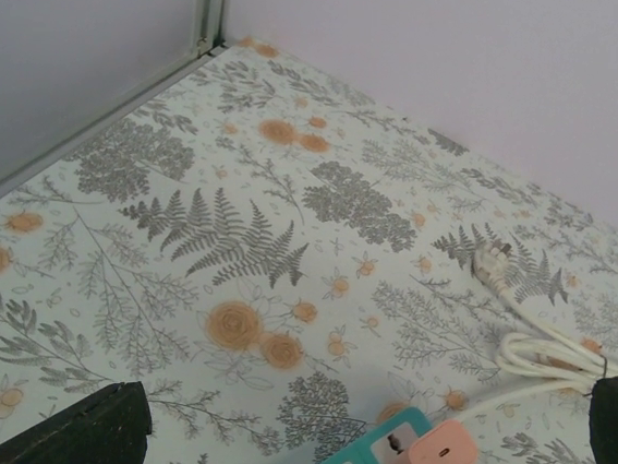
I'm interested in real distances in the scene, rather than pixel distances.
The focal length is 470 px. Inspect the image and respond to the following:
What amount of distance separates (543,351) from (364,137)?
1.004 ft

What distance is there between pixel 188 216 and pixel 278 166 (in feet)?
0.371

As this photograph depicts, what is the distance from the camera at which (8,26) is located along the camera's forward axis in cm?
38.5

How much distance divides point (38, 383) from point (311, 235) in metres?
0.231

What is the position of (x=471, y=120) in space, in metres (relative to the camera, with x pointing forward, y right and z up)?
(0.575, 0.204, 0.140)

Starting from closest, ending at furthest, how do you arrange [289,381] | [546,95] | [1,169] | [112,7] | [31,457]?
[31,457]
[289,381]
[1,169]
[112,7]
[546,95]

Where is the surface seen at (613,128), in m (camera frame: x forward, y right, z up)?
(0.502, 0.346, 0.118)

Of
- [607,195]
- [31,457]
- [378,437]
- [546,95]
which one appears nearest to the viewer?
[31,457]

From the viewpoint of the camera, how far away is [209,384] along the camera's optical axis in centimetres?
32.7

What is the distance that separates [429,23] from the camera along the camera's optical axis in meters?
0.523

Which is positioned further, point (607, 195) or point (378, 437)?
point (607, 195)

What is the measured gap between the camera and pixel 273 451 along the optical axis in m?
0.309

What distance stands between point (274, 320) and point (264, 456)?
10.0 cm

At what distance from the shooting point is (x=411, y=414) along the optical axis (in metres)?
0.314

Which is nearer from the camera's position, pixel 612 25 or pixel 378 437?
pixel 378 437

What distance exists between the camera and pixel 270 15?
606mm

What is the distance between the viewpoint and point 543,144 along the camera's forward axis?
1.810ft

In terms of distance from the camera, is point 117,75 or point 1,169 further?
point 117,75

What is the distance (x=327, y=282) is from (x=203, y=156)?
0.572 ft

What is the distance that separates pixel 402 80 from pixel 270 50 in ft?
0.578

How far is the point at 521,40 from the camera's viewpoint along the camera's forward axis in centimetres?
49.1

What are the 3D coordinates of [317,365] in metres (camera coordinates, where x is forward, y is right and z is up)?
(0.355, 0.007, -0.100)

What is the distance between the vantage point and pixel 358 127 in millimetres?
563
